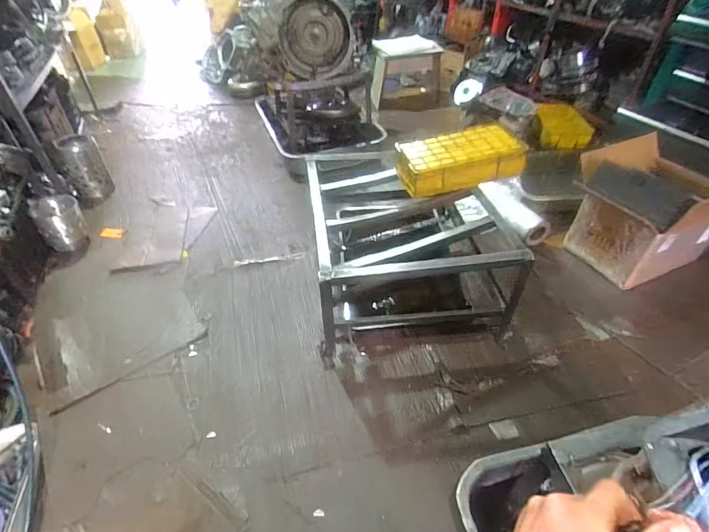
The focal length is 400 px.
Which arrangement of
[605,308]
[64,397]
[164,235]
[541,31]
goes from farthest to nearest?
[541,31] > [164,235] > [605,308] > [64,397]

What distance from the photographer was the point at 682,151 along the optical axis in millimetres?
1376

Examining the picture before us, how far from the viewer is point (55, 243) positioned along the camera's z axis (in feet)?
4.494

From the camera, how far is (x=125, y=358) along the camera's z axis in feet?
3.531

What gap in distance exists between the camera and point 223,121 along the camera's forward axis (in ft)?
7.532

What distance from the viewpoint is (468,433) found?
94.3 centimetres

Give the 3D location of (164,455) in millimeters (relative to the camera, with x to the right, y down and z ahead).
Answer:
(-442, 440, 900)

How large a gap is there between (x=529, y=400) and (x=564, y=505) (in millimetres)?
717

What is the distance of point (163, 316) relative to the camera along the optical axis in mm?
1185

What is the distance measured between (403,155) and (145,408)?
99.6 cm

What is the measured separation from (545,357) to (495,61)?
1.948 metres

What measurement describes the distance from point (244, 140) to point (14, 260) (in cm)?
118.7

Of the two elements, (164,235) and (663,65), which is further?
(663,65)

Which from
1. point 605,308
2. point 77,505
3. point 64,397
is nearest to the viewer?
point 77,505

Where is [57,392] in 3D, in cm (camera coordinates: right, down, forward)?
(-79.0, 33.6, 100.8)

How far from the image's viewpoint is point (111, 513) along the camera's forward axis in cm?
81.1

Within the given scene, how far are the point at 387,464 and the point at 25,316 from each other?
118.4cm

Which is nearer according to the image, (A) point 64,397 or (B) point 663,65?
(A) point 64,397

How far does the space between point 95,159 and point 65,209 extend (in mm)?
333

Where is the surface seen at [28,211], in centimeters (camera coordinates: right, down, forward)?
(-114.0, -19.1, 131.8)

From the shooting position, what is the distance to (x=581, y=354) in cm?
109.5

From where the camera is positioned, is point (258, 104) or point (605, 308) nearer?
point (605, 308)

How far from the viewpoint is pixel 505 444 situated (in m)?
0.930
